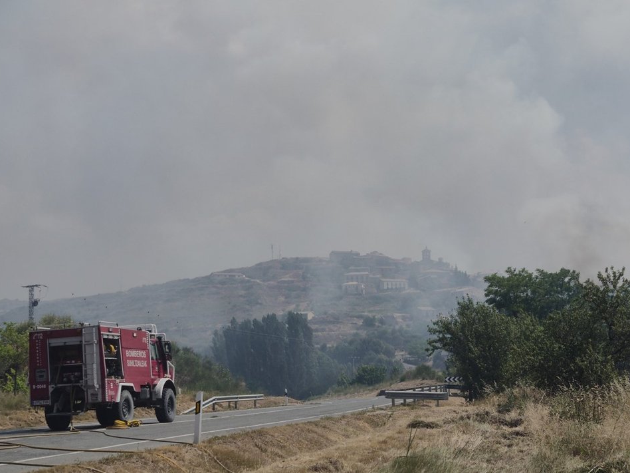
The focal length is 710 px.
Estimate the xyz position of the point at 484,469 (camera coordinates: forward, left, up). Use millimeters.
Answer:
(12748, -3032, -4169)

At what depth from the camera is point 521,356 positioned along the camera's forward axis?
27.9 m

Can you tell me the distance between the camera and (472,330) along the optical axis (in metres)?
40.6

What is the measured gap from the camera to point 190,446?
54.5 ft

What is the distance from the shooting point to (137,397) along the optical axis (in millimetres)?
24532

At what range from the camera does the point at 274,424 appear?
26.0m

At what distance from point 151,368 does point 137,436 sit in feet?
18.1

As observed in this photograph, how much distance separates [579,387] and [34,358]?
17.3 meters

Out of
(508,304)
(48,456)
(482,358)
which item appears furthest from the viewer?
(508,304)

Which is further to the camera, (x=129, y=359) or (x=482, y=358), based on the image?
(x=482, y=358)

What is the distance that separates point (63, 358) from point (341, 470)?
448 inches

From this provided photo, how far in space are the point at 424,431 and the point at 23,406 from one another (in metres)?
16.0

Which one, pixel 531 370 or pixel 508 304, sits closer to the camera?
pixel 531 370

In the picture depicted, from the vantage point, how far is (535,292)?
76.1m

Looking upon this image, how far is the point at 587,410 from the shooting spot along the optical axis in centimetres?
1704

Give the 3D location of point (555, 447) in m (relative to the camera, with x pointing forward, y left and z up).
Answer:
(14.07, -4.78, -4.18)

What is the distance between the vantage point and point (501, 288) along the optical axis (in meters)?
74.6

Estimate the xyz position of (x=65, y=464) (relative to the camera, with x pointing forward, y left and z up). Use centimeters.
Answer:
(1400, 485, -442)

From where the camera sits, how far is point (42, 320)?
2019 inches

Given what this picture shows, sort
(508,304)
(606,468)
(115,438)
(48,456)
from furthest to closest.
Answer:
(508,304) → (115,438) → (48,456) → (606,468)

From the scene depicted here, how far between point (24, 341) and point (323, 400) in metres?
39.2

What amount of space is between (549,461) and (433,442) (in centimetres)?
293

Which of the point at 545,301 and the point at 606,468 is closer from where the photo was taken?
the point at 606,468
